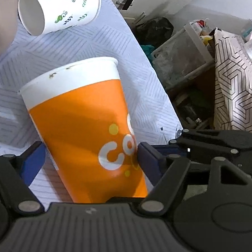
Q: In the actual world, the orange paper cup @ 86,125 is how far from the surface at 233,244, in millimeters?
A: The distance is about 111 millimeters.
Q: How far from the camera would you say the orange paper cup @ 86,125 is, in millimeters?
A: Roughly 136 millimeters from the viewpoint.
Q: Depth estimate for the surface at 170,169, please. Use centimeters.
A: Estimated at 9.2 centimeters.
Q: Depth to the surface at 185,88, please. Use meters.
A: Estimated at 1.100 meters.
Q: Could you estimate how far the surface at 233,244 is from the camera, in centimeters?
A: Approximately 4.7 centimeters.
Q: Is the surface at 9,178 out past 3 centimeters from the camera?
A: Yes
